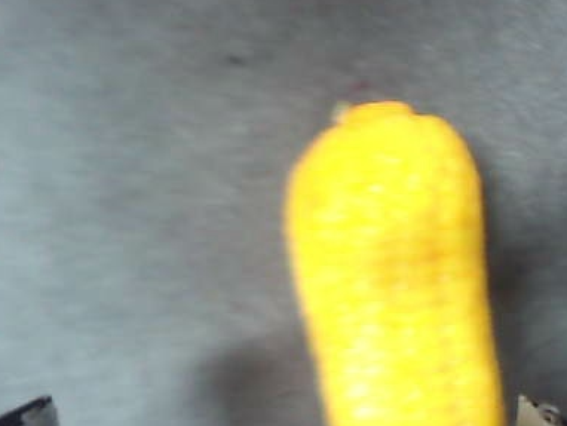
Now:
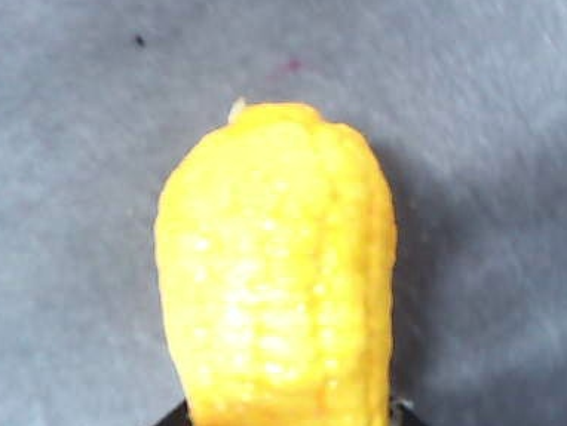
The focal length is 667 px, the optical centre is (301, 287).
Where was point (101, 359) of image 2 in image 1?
[189, 324]
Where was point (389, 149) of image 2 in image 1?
hidden
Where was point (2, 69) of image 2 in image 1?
[119, 77]
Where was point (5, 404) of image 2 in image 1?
[106, 358]
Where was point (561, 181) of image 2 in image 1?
out of view
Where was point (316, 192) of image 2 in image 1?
moved
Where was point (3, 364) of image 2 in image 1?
[106, 324]
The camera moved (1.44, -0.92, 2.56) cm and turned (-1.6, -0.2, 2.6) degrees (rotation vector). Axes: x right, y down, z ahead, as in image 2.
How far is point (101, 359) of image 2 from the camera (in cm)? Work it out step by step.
In image 1: (189, 324)
Lens distortion: small
Corrected for the turn = (189, 324) rotated by (1.6, 0.2, -2.6) degrees = (193, 310)
Parallax in x = 193 - 101 = 92 px
Pixels from centre = 193 - 301 = -108 px
Depth = (focal length · move right - pixels from centre · move ahead) / parallax = (667 · 1.44 - (-108) · 2.56) / 92 = (960.48 - (-276.48)) / 92 = 1236.96 / 92 = 13.4 cm
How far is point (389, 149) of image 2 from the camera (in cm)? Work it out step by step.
In image 1: hidden, so can't triangulate
Depth by eye ≈ 13.6 cm
